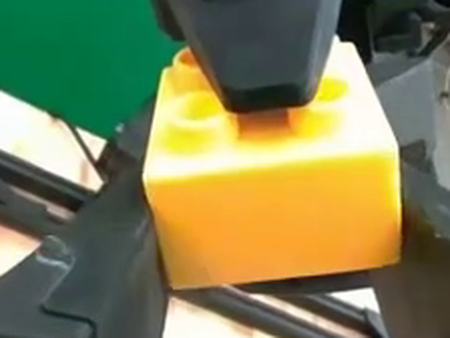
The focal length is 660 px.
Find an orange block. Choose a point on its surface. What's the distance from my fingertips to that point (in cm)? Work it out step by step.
Where the fingertips would meet: at (280, 190), depth ≈ 10.9 cm
Orange block: at (272, 184), depth ≈ 8.5 cm
Forward = object depth - fingertip depth = 8.5 - 10.9 = -2.4 cm
Right of the fingertips ≈ -0.3 cm
Down from the fingertips ≈ -0.5 cm
Straight-line distance = sqrt(forward^2 + right^2 + down^2) = sqrt((-2.4)^2 + (-0.3)^2 + (-0.5)^2) = 2.5 cm
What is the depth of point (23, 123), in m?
0.732
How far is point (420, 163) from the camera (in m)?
0.152
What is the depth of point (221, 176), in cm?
8.5
